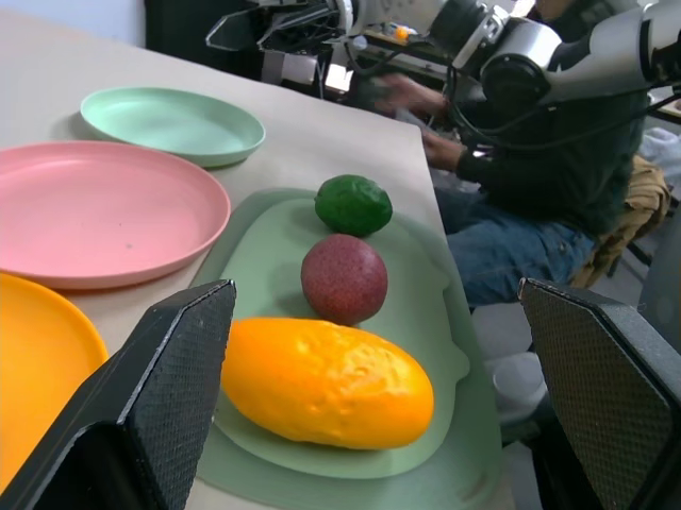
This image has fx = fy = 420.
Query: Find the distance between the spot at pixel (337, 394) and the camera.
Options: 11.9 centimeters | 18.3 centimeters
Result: 18.3 centimeters
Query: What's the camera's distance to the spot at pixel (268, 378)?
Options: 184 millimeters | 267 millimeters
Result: 184 millimeters
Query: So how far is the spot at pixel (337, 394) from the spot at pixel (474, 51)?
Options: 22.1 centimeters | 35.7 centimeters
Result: 35.7 centimeters
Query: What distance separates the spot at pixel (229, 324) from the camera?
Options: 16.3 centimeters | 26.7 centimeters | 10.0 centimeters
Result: 10.0 centimeters
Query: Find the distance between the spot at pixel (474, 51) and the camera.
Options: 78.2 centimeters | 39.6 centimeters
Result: 39.6 centimeters
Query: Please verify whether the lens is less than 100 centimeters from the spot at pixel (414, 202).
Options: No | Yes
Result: Yes
